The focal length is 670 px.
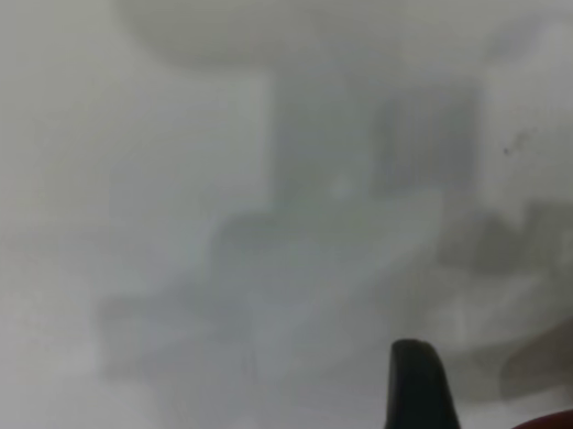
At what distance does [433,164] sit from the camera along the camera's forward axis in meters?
0.171

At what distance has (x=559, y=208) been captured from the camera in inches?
6.85

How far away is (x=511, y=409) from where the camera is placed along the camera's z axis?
0.186m

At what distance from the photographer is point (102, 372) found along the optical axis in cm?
18.2

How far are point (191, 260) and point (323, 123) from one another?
4.9 cm

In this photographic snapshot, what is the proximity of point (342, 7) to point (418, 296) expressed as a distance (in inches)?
3.01

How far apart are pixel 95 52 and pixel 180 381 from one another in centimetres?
8.8

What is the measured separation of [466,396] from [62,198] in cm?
12.0

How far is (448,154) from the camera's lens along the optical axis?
0.171m

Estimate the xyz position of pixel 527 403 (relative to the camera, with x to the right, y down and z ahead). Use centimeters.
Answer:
(6.7, 5.3, 18.6)

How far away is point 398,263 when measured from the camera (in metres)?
0.177

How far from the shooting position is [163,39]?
0.538ft

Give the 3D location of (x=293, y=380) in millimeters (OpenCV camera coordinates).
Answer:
(2, 45, 183)

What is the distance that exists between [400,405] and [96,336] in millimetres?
105

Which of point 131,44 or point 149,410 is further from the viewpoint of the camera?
point 149,410

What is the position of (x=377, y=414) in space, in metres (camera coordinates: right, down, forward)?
(0.025, 0.056, 0.186)

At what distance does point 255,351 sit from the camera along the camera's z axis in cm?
18.2

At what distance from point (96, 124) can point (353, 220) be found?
6.8 cm

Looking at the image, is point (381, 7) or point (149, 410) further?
point (149, 410)

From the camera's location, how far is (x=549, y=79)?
0.547 ft
